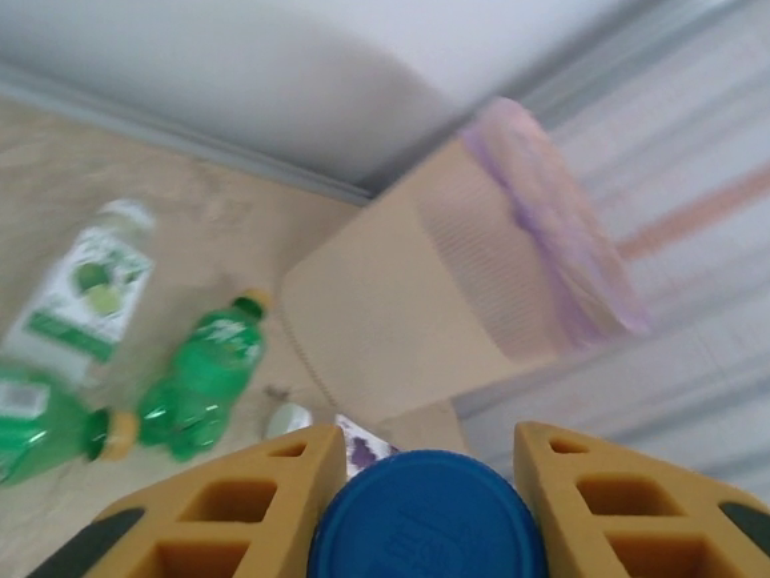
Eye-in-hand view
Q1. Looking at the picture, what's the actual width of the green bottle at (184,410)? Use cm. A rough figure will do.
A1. 6

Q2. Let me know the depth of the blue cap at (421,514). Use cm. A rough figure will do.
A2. 7

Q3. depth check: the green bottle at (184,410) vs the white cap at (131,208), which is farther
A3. white cap

